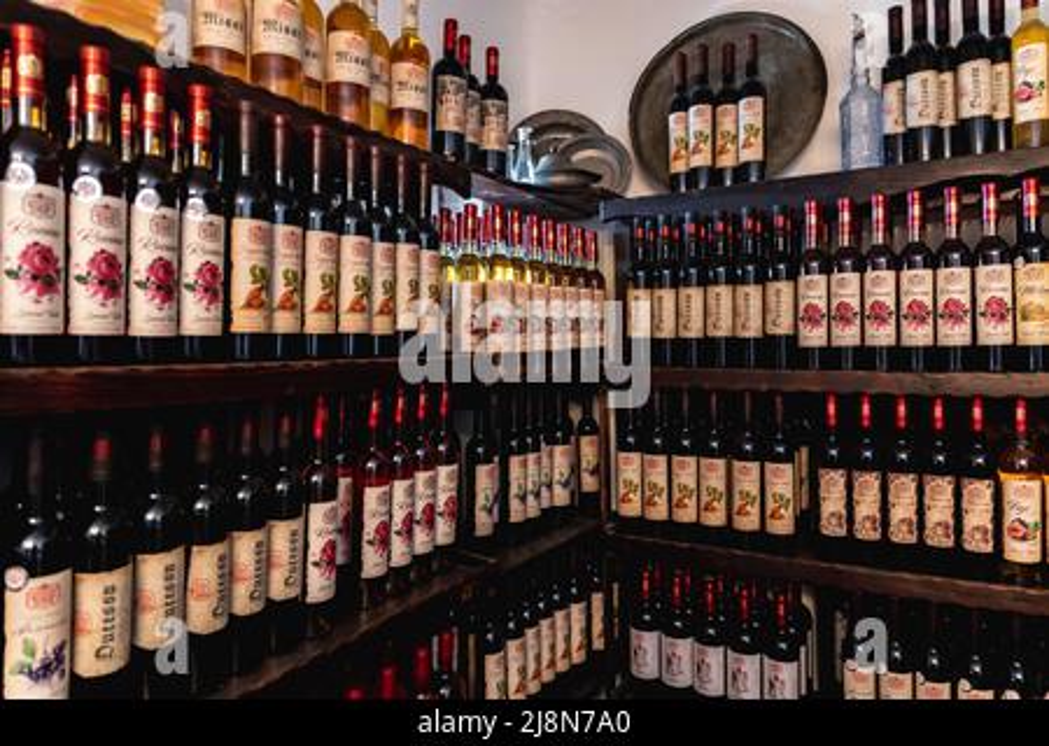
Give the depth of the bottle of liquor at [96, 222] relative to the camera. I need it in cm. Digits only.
84.9

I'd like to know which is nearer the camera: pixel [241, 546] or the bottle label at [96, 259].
bottle label at [96, 259]

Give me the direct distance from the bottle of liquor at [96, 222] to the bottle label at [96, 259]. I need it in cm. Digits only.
3.6

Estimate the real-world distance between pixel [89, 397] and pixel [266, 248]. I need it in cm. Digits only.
29.6

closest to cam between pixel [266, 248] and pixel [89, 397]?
pixel [89, 397]

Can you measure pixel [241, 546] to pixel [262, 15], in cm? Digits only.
63.5

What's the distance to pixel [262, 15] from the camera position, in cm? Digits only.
106.0

